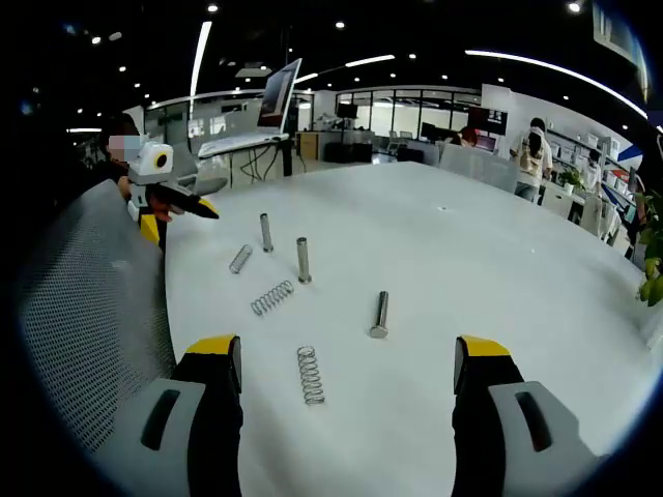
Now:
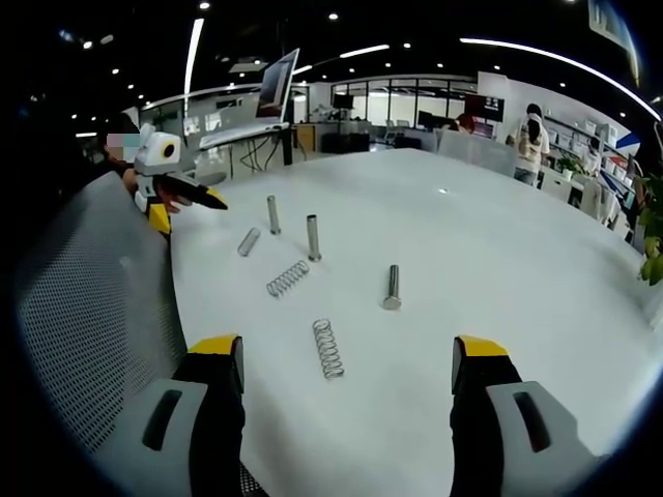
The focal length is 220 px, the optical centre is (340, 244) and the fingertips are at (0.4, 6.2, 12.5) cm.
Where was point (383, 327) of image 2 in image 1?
[370, 355]
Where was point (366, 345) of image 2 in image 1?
[349, 373]
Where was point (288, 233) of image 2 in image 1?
[281, 251]
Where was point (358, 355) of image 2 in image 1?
[341, 383]
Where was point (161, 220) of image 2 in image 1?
[151, 231]
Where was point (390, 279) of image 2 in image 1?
[378, 306]
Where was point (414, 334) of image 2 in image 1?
[400, 363]
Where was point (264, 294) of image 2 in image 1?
[249, 313]
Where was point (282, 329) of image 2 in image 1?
[266, 351]
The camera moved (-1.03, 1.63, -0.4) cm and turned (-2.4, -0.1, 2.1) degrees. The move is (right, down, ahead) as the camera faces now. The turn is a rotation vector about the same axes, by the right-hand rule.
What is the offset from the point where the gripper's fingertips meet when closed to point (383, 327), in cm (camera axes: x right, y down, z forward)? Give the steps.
In image 1: (370, 355)
Lens distortion: too large to triangulate
Depth by eye: about 18.3 cm
Right of the camera: about 3.9 cm
Down from the camera: about 7.4 cm
Offset = (right, down, depth) - fingertips = (3.9, 7.4, 18.3) - (0.4, 6.2, 12.5) = (3.5, 1.2, 5.8) cm
Between the fingers? no
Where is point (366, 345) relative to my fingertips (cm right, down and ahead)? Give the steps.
In image 1: (349, 373)
Lens distortion: too large to triangulate
Depth by eye: about 16.8 cm
Right of the camera: about 2.2 cm
Down from the camera: about 8.3 cm
Offset = (right, down, depth) - fingertips = (2.2, 8.3, 16.8) - (0.4, 6.2, 12.5) = (1.8, 2.1, 4.3) cm
Between the fingers? no
